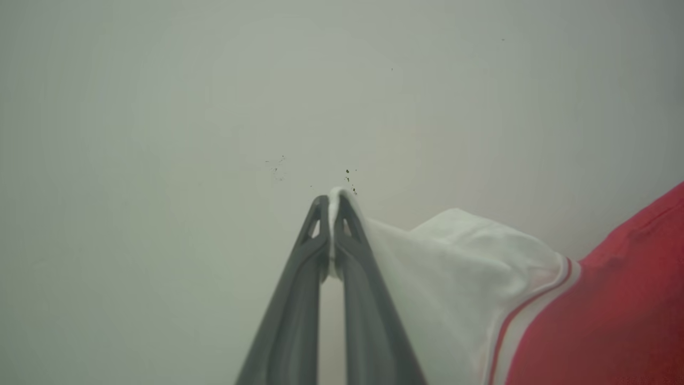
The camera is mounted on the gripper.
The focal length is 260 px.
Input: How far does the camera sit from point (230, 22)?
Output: 302 millimetres from the camera.
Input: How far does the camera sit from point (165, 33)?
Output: 293 millimetres from the camera.
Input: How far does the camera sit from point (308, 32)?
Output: 311 millimetres from the camera.
